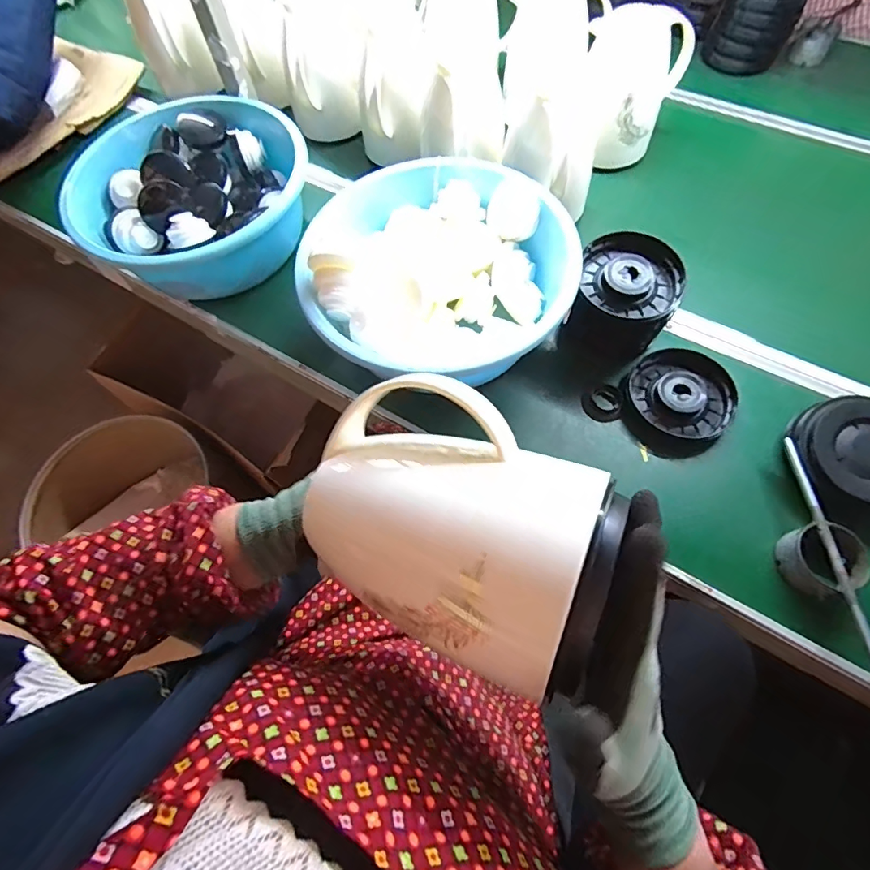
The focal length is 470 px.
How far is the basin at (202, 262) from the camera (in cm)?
76.9
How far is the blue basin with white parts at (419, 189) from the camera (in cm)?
68.3
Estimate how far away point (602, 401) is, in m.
0.67
